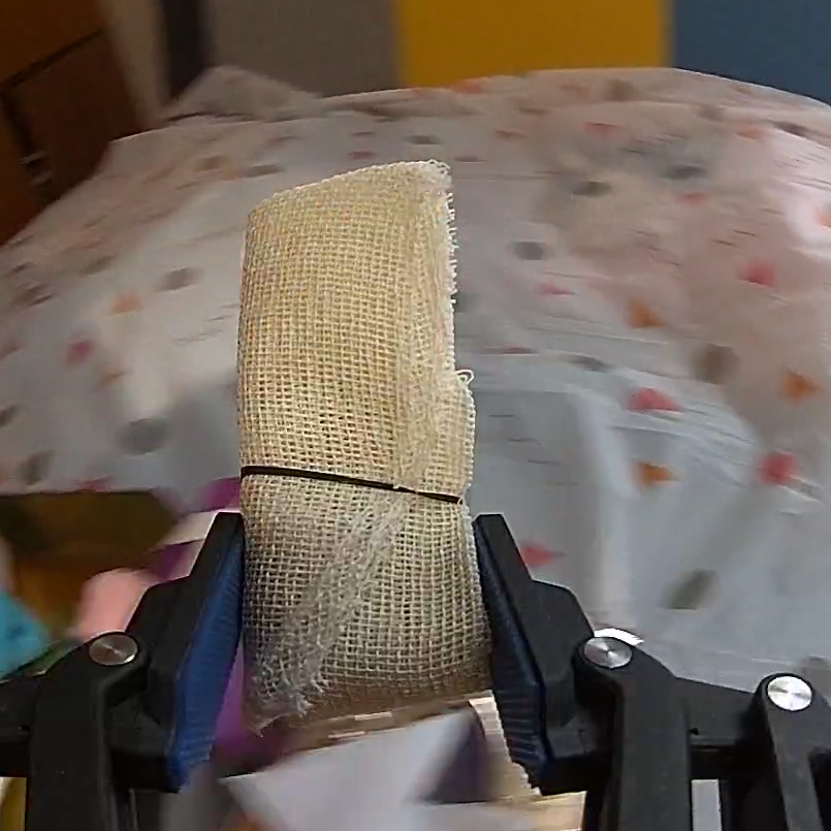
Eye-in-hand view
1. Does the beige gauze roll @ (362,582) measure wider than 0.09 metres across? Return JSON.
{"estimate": false}
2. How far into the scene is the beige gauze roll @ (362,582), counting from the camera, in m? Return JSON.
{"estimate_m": 0.104}
